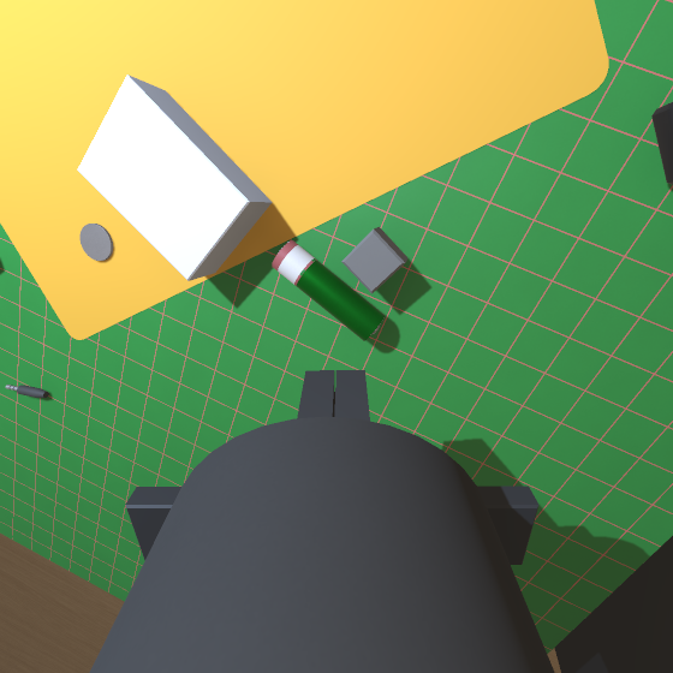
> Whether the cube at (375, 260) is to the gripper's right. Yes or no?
Yes.
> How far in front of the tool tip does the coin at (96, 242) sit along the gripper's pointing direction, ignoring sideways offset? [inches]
About 4.7 in.
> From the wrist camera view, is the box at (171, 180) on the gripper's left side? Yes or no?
Yes.
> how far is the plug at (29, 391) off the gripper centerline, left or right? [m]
Left by 0.238 m.
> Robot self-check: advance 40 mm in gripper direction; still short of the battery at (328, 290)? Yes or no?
Yes.
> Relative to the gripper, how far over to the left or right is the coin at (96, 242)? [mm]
Left by 153 mm.
